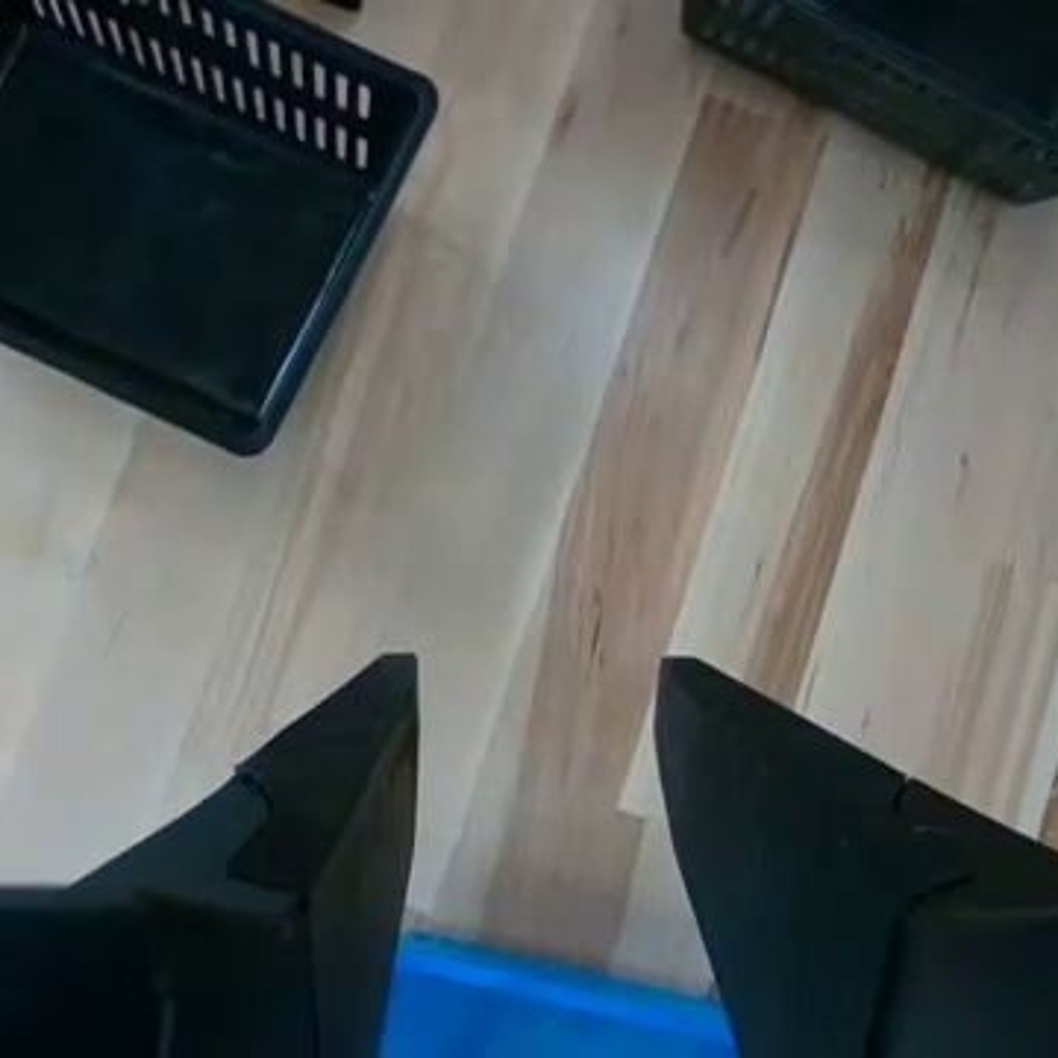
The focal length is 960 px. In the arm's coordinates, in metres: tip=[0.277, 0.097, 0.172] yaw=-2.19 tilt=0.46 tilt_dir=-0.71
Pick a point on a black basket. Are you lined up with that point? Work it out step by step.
Black basket: at (98, 171)
Going straight down, the gripper lands at: (475, 666)
Gap right in the image: about -0.121 m
Gap up in the image: about 0.157 m
Image right, in the arm's axes = (cos(yaw), sin(yaw)) = (cos(-2.19), sin(-2.19)) = (-0.580, -0.814)
Image up, in the arm's axes = (-sin(yaw), cos(yaw)) = (0.814, -0.580)
Move = gap right * image right + gap up * image up = -0.121 * (-0.580, -0.814) + 0.157 * (0.814, -0.580) = (0.198, 0.007) m
Goal = tip + move = (0.277, 0.097) + (0.198, 0.007) = (0.475, 0.104) m
Length of the move = sqrt(0.198^2 + 0.007^2) = 0.198 m
Lined up (within 0.02 m)? 0.198 >= 0.02, so no
